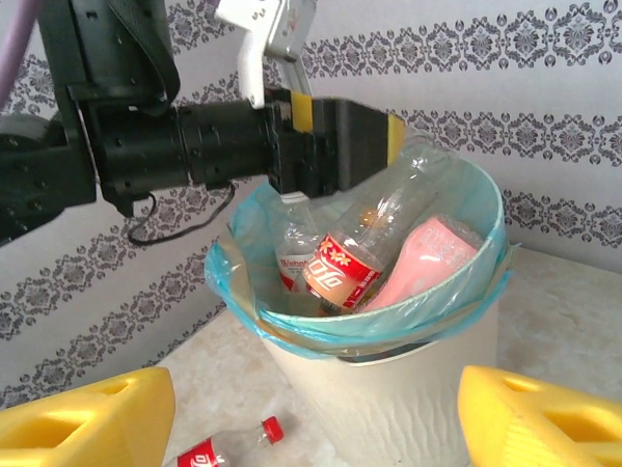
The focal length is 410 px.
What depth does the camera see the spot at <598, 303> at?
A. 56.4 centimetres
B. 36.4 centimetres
A

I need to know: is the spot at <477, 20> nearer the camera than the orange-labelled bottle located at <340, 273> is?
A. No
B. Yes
A

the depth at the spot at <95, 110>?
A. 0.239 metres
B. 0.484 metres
A

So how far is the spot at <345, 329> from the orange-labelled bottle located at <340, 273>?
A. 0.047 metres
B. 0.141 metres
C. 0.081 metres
C

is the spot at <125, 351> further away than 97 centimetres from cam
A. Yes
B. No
B

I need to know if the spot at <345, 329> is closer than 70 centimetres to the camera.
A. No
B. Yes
B

